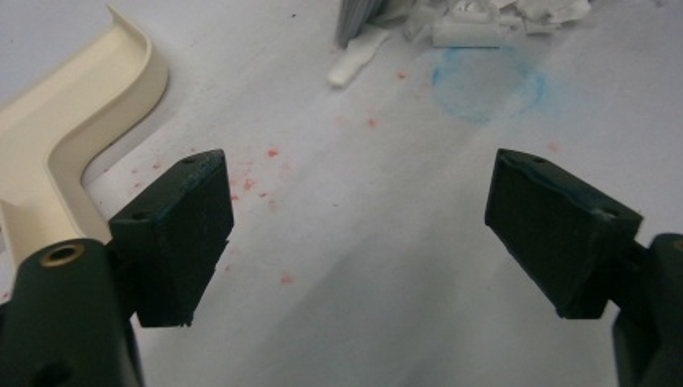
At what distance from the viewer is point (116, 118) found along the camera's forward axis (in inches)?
6.83

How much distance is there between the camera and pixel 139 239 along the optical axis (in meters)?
0.068

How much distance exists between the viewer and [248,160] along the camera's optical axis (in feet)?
0.516

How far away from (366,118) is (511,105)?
6.0 cm

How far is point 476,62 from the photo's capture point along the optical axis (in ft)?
0.518

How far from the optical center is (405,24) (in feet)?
0.588

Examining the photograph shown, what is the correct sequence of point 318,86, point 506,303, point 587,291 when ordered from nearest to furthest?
1. point 587,291
2. point 506,303
3. point 318,86

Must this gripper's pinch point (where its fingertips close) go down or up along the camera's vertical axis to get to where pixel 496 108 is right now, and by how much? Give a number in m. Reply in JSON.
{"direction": "up", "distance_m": 0.030}

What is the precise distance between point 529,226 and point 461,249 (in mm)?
38

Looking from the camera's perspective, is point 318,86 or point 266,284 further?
point 318,86

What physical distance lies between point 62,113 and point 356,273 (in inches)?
7.87

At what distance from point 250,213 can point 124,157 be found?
8.3cm

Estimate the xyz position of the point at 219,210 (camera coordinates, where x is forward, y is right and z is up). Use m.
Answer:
(0.096, -0.034, -0.005)

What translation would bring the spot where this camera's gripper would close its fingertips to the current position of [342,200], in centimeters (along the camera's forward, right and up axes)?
(3.0, -0.4, -0.7)

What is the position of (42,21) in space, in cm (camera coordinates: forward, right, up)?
(26.7, -23.0, 13.2)

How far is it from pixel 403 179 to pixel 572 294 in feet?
0.241

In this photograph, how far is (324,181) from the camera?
0.472 ft

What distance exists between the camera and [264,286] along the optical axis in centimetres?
12.7

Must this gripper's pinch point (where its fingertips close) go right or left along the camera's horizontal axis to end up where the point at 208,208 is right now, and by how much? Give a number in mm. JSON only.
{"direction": "left", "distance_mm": 39}

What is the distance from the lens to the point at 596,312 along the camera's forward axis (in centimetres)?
7.4

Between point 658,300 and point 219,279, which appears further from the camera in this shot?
point 219,279

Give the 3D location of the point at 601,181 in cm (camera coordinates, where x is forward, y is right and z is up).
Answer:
(12.1, 9.1, 0.4)

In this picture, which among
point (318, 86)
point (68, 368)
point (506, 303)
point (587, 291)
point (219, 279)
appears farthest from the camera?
point (318, 86)

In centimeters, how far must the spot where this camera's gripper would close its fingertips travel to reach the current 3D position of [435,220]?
3.7

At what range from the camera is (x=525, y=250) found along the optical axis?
0.086 meters

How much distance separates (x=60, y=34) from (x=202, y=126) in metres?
0.175

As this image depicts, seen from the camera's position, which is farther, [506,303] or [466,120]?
[466,120]
